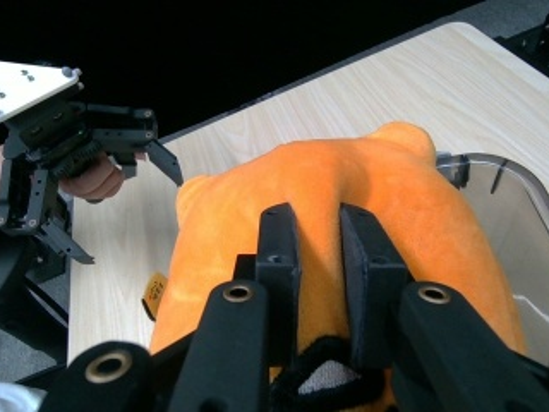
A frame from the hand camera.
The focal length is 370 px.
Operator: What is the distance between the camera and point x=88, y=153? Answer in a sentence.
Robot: The camera is 0.310 m from point x=88, y=153.
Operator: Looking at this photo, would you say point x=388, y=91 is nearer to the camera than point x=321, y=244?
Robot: nope
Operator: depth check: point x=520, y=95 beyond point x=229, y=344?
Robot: yep
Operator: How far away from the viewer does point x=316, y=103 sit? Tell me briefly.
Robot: 0.500 m.
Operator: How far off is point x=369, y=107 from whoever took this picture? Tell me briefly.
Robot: Looks like 0.470 m.
